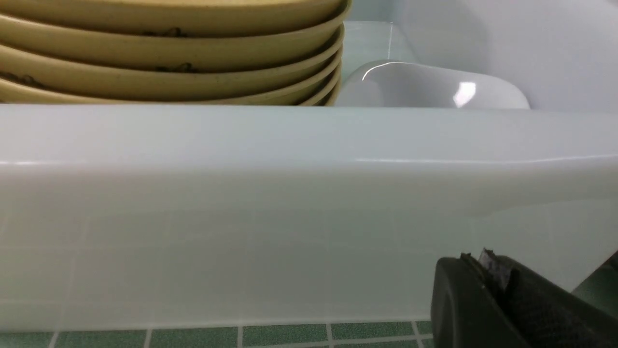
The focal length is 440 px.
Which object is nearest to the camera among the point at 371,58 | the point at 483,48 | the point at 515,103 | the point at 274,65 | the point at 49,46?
the point at 49,46

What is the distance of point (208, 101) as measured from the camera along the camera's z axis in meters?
0.196

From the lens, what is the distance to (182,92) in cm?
18.8

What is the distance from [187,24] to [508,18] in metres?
0.275

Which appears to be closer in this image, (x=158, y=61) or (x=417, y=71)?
(x=158, y=61)

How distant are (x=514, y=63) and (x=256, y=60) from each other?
0.752 ft

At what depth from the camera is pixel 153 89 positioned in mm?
183

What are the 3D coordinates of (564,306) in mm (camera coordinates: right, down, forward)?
(51, 25, 88)

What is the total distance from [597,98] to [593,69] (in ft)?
0.059

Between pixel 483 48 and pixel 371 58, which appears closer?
pixel 483 48

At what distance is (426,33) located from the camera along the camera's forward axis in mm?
504

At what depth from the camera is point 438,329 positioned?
112 mm

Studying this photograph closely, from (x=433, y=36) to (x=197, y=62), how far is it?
0.372 meters

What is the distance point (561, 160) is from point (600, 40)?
15.6 centimetres

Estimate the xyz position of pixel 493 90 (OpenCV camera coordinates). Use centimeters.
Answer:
(13.4, -6.6, 32.2)

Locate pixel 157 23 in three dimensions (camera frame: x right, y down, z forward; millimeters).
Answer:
(-58, -58, 164)

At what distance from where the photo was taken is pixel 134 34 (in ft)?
0.555

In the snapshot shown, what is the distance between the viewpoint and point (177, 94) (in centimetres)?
18.8

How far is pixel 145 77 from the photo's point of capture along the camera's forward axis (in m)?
0.177

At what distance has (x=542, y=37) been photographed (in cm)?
30.1

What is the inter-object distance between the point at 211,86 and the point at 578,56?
8.78 inches

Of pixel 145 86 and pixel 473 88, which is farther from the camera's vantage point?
pixel 473 88

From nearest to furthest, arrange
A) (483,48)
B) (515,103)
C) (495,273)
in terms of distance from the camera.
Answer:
(495,273) < (515,103) < (483,48)
